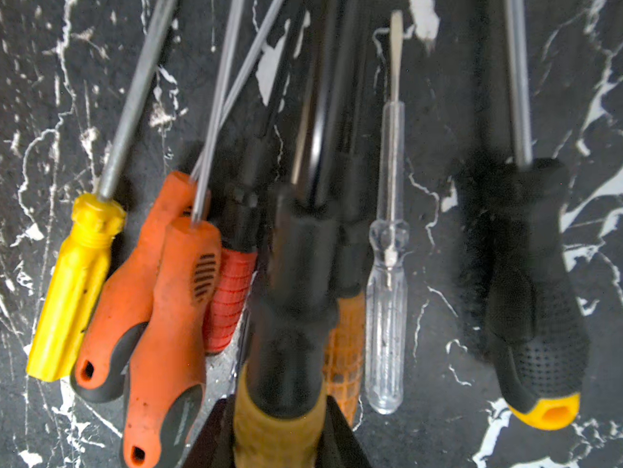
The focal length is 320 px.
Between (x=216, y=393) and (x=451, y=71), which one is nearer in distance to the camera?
(x=451, y=71)

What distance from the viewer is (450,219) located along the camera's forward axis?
121 millimetres

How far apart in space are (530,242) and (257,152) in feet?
0.29

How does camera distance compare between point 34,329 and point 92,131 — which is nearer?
point 92,131

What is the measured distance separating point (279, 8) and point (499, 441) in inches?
7.31

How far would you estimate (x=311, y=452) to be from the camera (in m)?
0.08

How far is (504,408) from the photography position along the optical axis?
14.9 cm

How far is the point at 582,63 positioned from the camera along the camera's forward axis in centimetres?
10.8

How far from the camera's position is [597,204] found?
12.2cm

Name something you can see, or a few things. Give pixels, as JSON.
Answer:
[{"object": "tan-and-black-handled screwdriver", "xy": [293, 261]}]

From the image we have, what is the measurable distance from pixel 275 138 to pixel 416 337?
9.2cm

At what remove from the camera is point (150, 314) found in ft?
0.33

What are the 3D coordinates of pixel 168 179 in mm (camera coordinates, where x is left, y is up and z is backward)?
(46, 16, -98)

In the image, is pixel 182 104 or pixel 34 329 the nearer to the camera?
pixel 182 104

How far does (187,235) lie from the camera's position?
8.7 cm

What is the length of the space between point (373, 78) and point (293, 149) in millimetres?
33

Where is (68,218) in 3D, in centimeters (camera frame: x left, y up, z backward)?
(9.2, 0.5, -11.2)

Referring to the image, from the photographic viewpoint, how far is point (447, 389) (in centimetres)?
14.5
